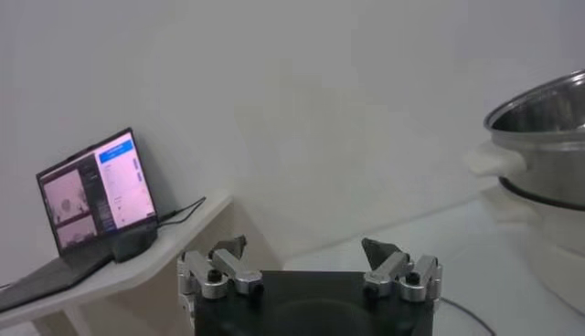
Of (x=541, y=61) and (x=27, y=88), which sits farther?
(x=27, y=88)

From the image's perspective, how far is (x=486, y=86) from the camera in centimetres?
58.6

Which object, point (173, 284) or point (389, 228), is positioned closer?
point (389, 228)

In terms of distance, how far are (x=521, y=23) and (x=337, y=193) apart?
0.479 meters

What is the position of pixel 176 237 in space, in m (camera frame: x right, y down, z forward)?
(-0.217, 0.126, 0.554)

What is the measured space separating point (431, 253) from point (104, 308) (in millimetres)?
980

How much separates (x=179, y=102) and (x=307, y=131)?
1.049 feet

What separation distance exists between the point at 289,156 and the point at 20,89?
29.63 inches

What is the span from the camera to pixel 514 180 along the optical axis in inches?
13.04

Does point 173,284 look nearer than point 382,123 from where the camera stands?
No

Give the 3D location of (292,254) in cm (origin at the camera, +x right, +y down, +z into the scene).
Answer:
(-0.5, 21.5, 76.4)

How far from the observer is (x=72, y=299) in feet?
1.502

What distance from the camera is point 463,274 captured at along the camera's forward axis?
0.456m

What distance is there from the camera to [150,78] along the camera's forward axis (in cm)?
72.4

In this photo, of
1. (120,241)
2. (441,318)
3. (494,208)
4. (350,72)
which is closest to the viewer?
(494,208)

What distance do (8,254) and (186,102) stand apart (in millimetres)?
806

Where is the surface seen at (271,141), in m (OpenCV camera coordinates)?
(-0.054, -0.066, 0.703)

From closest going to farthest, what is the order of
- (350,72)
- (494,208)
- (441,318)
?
(494,208) < (441,318) < (350,72)

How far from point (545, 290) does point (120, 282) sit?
568 millimetres

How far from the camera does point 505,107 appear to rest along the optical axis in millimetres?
398

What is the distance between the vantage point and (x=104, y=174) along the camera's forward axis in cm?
77.6

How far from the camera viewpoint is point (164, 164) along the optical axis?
774mm

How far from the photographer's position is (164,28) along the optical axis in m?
0.687
